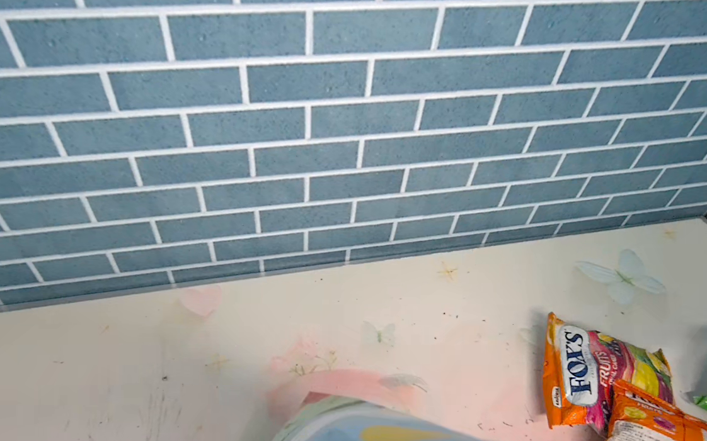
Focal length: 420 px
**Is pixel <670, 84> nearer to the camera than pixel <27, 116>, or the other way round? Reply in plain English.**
Pixel <27, 116> is closest.

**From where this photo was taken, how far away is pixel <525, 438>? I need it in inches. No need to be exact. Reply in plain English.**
I'd say 17 in.

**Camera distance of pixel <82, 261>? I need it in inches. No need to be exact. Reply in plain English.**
About 20 in.

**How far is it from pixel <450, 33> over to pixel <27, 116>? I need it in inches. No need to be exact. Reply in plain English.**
roughly 16 in

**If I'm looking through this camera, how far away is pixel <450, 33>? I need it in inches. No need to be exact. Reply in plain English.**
Estimated at 18 in.

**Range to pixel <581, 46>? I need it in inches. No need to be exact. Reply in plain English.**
Around 20 in.

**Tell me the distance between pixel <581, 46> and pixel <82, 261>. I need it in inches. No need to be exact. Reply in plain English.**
About 25 in.

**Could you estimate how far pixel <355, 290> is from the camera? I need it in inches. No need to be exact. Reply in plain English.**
I'd estimate 22 in.

